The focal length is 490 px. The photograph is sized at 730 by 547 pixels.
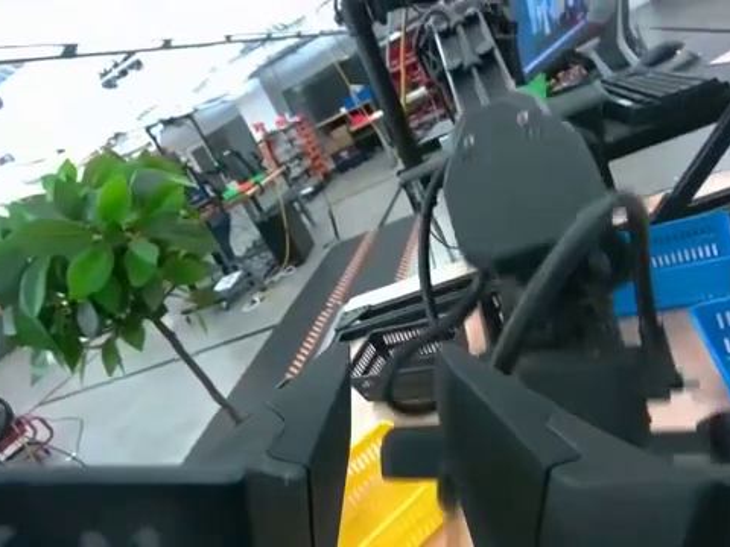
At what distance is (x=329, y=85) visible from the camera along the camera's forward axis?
17.259ft

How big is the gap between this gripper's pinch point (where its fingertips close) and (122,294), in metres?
0.320

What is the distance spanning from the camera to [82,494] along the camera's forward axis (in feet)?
0.112

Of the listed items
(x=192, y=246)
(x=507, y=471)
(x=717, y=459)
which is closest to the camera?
(x=507, y=471)

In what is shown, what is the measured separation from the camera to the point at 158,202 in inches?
14.72

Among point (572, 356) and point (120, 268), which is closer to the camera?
point (572, 356)

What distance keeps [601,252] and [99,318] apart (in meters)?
0.346

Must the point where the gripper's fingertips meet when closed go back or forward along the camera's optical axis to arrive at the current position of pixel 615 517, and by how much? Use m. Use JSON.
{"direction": "back", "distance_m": 0.063}

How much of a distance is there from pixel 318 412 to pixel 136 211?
0.344 metres

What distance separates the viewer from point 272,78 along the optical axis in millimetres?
5161

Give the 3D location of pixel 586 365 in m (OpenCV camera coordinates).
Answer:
(0.084, 0.035, 0.189)

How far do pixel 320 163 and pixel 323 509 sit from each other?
535.5cm

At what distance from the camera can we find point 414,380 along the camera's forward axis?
64.6 cm

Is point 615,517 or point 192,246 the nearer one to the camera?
point 615,517

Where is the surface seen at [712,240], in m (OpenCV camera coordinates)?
(0.441, -0.041, 0.635)

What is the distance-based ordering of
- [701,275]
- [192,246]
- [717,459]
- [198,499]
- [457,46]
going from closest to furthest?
[198,499], [717,459], [457,46], [192,246], [701,275]

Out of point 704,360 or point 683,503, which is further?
point 704,360

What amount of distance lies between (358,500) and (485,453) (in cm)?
49.1

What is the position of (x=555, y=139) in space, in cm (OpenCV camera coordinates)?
(7.8, -5.5, 20.4)

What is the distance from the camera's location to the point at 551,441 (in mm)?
64

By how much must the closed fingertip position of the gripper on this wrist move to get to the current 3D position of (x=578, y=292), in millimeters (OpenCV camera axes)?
(77, -13, 85)

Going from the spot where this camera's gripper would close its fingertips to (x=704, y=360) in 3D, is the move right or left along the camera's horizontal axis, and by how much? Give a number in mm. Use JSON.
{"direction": "right", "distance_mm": 334}

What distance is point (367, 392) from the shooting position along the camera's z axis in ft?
2.287

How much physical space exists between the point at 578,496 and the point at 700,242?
2.367 feet

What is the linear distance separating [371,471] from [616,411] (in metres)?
0.394

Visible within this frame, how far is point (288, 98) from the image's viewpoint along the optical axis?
203.95 inches

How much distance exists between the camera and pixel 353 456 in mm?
531
